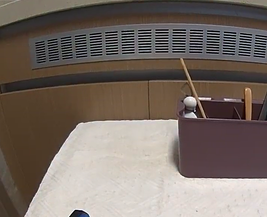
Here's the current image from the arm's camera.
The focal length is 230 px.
**For the log: distance between the short wooden handle at 247,104 and point 135,45 (inches)? Format: JSON**
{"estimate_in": 11.0}

**Camera distance of the maroon utensil caddy at 237,149 (inches)? Format: JSON**
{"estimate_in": 12.3}

**What is the depth value of the short wooden handle at 247,104 (inches)? Format: JSON**
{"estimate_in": 13.9}

**Estimate depth: point 85,109. Answer in inches. Format: JSON**
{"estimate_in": 23.2}

**In this image, which is closer: point 242,52 or point 101,96? Format: JSON**
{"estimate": "point 242,52"}

